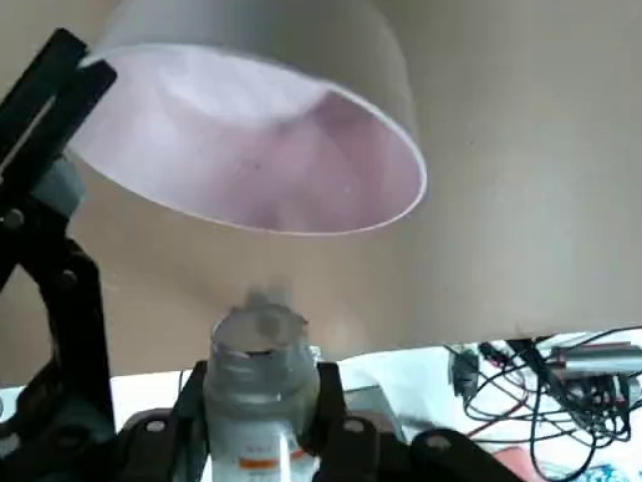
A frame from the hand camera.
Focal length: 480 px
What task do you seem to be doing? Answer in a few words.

handling a bottle near a container

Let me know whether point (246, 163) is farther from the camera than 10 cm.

Yes.

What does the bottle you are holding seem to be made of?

It seems to be made of clear plastic or glass.

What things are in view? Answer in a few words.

bottle, round open container, black gripper parts, tangled cables, tan surface

